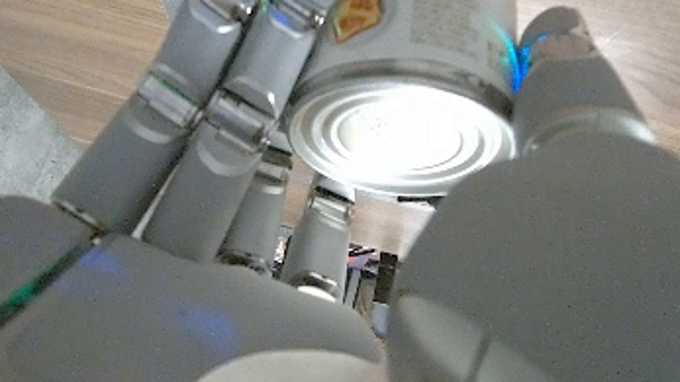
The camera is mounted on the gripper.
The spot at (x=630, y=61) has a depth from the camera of 26 centimeters.
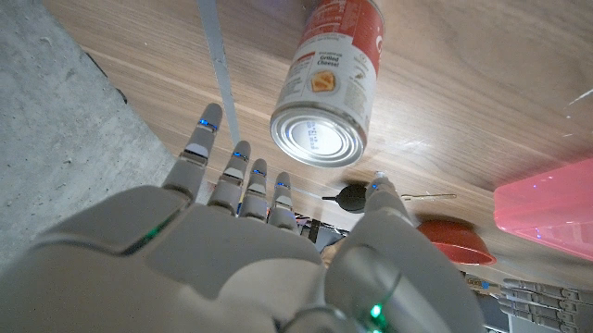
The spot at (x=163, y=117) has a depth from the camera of 42 centimeters.
